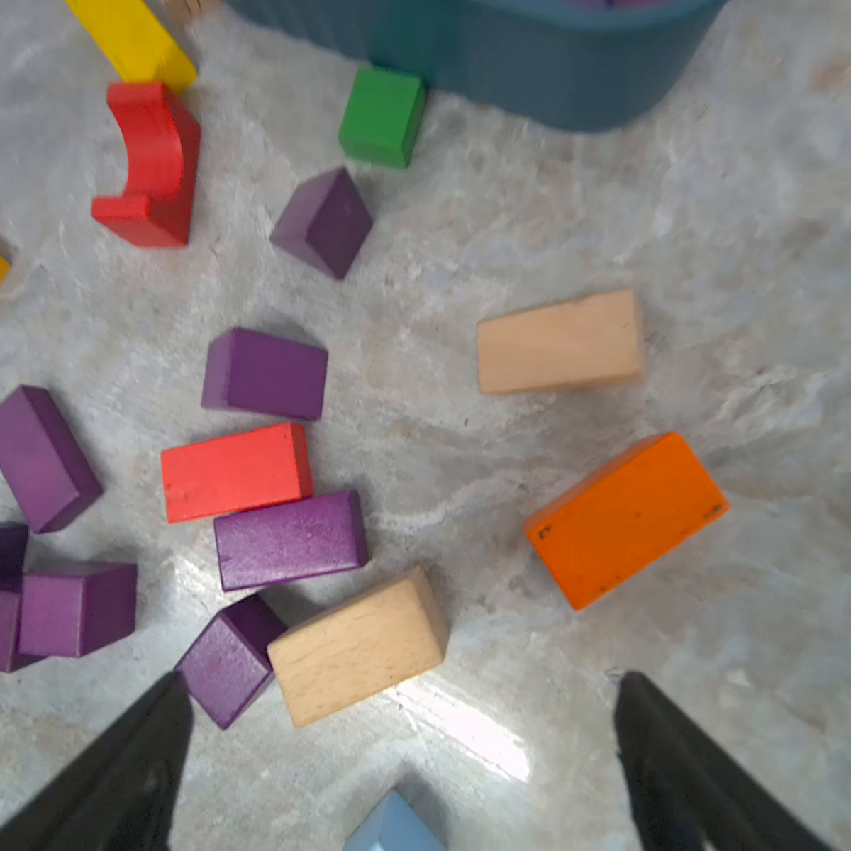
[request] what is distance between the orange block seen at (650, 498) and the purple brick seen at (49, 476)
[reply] Approx. 26.1 cm.
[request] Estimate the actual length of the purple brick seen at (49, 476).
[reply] Approx. 6.4 cm.
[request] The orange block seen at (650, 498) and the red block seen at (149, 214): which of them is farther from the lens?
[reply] The red block.
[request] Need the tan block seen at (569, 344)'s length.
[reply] Approx. 6.4 cm.
